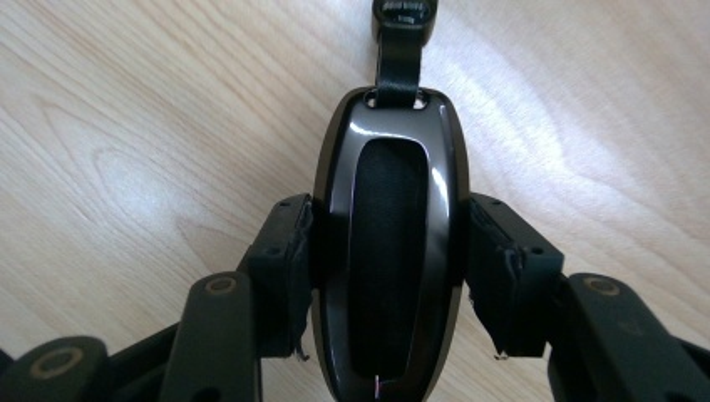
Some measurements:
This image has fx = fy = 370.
Q1. How far off is the spot at (233, 66) from whoever took this picture?
A1. 14.2cm.

Q2. What is the Euclidean distance between the spot at (186, 292) and the spot at (709, 176)?
A2. 21.7cm.

Q3. how far is the spot at (531, 231) from the spot at (233, 66) in real life
A3. 12.2cm.

Q4. What's the depth to the spot at (245, 196)?
A4. 14.9cm.

Q5. what is distance of the spot at (531, 231) to the camera
A5. 7.8cm.

Q6. Depth comparison between the spot at (389, 159) and the spot at (186, 292): which is farther?
A6. The spot at (186, 292).

